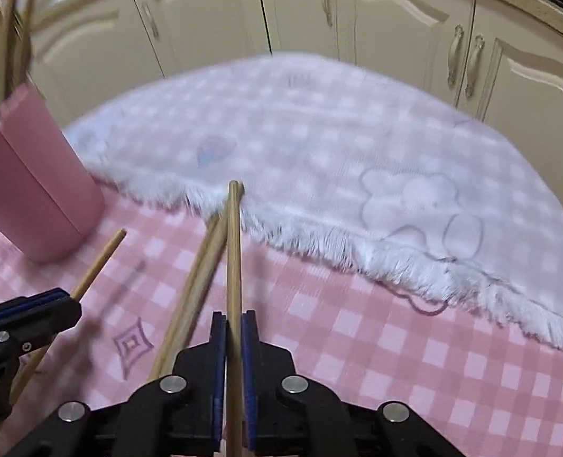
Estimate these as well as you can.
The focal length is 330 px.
If I'm looking through this camera, how far away is the spot at pixel (46, 70), in cm? A rough figure will do. Answer in JSON.
=> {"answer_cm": 74}
How far away from the viewer does the spot at pixel (12, 280) sit, in cm? A rough figure will do. Answer in JSON.
=> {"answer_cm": 18}
Depth reading at the spot at pixel (267, 35), in cm? A rough figure will do. Answer in JSON.
=> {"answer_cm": 111}
